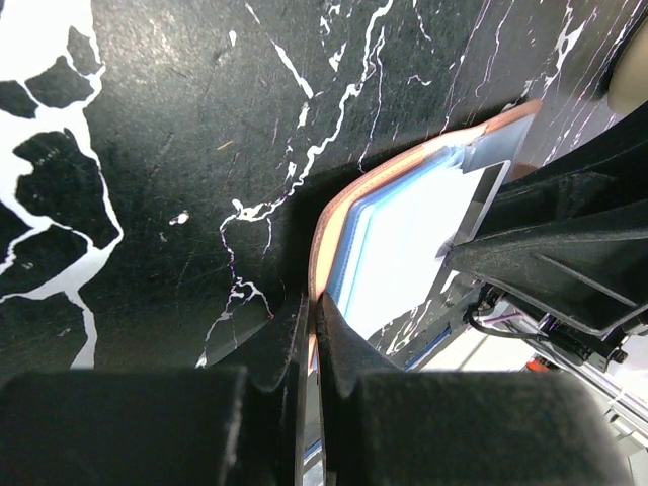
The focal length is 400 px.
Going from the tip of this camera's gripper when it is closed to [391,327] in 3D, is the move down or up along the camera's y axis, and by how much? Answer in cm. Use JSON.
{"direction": "down", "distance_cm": 3.7}

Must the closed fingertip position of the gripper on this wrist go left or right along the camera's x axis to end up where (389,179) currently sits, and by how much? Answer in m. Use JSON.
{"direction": "right", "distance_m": 0.026}

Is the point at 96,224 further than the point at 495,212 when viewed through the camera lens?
No

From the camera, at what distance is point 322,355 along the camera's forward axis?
8.5 centimetres

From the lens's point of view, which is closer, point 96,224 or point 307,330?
point 96,224

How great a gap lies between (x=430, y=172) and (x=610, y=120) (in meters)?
0.369

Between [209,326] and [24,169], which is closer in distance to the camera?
[24,169]

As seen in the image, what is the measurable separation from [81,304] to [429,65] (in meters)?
0.115

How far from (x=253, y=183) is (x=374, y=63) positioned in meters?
0.045

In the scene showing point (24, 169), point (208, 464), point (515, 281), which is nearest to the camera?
point (208, 464)

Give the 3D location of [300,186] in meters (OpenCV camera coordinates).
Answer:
(-0.005, -0.017, 0.112)

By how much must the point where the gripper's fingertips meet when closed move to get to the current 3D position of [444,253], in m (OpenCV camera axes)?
(0.064, -0.015, 0.042)

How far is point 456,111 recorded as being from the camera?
0.151m

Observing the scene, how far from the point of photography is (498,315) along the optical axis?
501mm

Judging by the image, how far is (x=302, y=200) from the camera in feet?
0.384

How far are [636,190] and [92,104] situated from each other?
209 millimetres

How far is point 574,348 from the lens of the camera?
453 millimetres

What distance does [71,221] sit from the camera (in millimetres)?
72

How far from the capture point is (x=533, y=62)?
0.173 metres

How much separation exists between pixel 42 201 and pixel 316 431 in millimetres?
279

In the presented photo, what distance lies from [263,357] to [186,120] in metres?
0.050

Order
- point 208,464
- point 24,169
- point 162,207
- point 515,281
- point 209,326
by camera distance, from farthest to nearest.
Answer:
point 515,281
point 209,326
point 162,207
point 24,169
point 208,464

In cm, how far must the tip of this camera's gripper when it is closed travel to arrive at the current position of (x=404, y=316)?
14.7

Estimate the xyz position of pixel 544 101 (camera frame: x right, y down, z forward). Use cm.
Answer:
(12.5, -7.9, 21.6)

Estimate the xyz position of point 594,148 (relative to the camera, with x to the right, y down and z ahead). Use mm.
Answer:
(123, -43, 173)

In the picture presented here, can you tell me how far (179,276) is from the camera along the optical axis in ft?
0.328

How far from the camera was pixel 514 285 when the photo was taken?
0.184 metres
